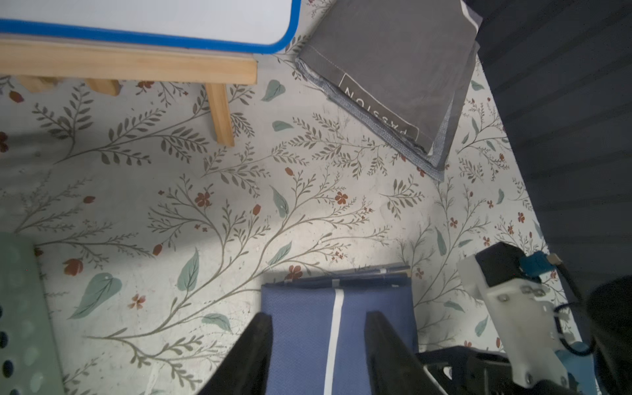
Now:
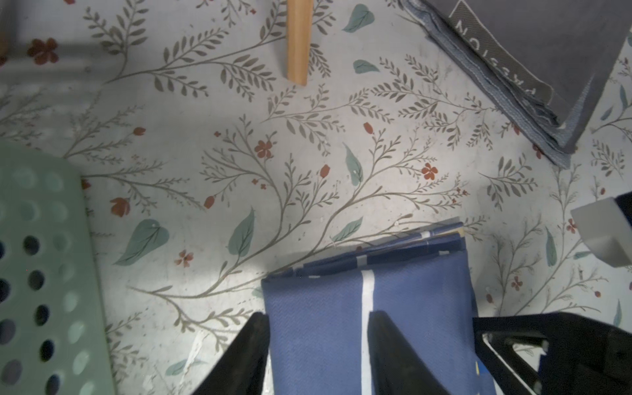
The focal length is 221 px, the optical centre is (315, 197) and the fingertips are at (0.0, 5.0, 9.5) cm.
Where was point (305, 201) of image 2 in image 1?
[242, 236]
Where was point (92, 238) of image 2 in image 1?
[46, 299]
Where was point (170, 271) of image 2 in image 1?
[124, 315]
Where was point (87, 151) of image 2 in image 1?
[39, 223]
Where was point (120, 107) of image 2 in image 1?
[70, 182]
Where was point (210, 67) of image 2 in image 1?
[151, 140]
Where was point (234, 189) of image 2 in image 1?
[179, 236]
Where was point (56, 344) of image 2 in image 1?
[20, 392]
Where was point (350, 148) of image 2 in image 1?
[276, 188]
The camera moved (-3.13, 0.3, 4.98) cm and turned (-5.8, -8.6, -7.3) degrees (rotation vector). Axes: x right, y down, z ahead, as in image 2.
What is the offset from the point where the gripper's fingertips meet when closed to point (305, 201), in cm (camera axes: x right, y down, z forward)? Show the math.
In image 1: (242, 236)
Lens distortion: small
With the camera's turn undone = (242, 236) rotated by (5.8, 8.6, 7.3) degrees = (275, 205)
Parallax in x = 275 - 305 = -30 px
Pixels from centre = 275 - 315 = -40 px
Depth = (focal length · move right - pixels from centre · move ahead) / parallax = (221 · (-3.13) - (-40) · 4.98) / (-30) = (-691.73 - (-199.2)) / (-30) = -492.53 / (-30) = 16.4 cm
Right of the camera = (x - centre x) · depth / focal length = (305 - 315) · 16.4 / 221 = -0.7 cm
Down from the camera = (y - centre y) · depth / focal length = (201 - 197) · 16.4 / 221 = 0.3 cm
Offset = (right, down, depth) - fingertips = (-0.7, 0.3, 16.4) - (0.0, 5.0, 9.5) = (-0.7, -4.7, 6.9) cm
Between the fingers? no
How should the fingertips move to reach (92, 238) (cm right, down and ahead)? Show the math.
In image 1: (46, 299)
Lens distortion: small
With the camera's turn undone = (46, 299) rotated by (5.8, 8.6, 7.3) degrees = (115, 234)
Parallax in x = 115 - 92 = 23 px
Pixels from centre = 115 - 315 = -200 px
Depth = (focal length · move right - pixels from centre · move ahead) / parallax = (221 · (-3.13) - (-200) · 4.98) / 23 = (-691.73 - (-996)) / 23 = 304.27 / 23 = 13.2 cm
Right of the camera ≈ -13.4 cm
Down from the camera ≈ 2.3 cm
Offset = (right, down, depth) - fingertips = (-13.4, 2.3, 13.2) - (0.0, 5.0, 9.5) = (-13.4, -2.7, 3.7) cm
Between the fingers? no
